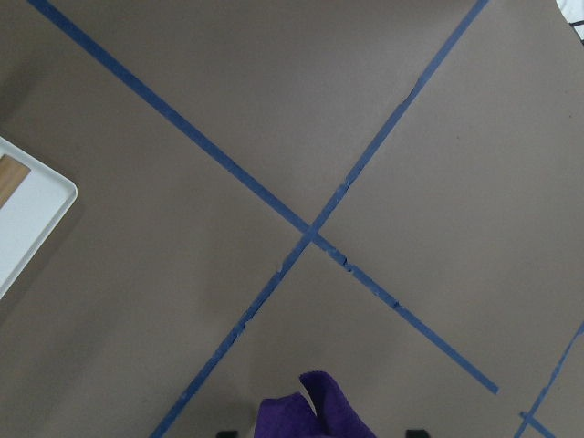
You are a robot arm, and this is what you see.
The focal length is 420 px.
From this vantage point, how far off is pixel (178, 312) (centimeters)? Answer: About 36.7 centimeters.
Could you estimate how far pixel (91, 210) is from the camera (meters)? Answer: Maybe 0.336 meters.
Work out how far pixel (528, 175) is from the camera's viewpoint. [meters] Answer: The camera is 0.504 meters from pixel (528, 175).
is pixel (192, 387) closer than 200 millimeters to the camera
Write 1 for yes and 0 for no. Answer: 0
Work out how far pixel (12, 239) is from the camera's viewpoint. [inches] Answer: 12.5 inches from the camera.
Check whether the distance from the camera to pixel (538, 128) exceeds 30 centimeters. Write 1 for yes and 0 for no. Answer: 1
